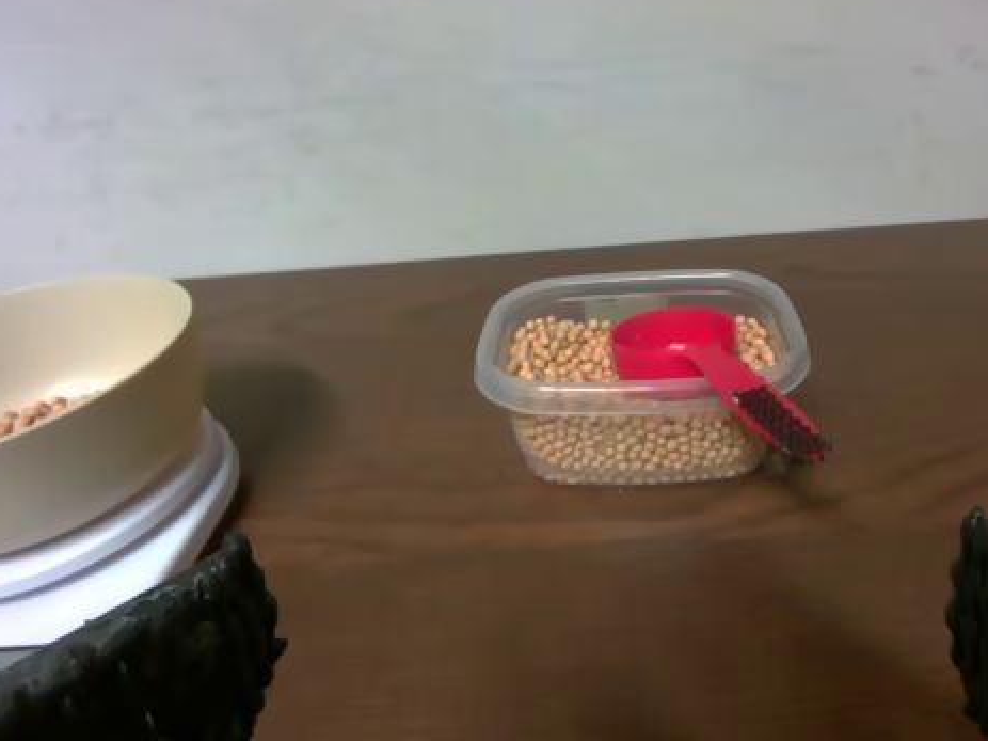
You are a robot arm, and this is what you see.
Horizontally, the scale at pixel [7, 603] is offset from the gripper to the left.
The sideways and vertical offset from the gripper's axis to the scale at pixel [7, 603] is 9.7 in left and 5.6 in down.
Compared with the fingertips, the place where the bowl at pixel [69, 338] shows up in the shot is higher.
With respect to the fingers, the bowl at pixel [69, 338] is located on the left.
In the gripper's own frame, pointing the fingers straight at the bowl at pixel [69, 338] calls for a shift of 11.3 in left and 3.0 in down.
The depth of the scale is 11.2 in.
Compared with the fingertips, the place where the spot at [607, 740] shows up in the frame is lower.
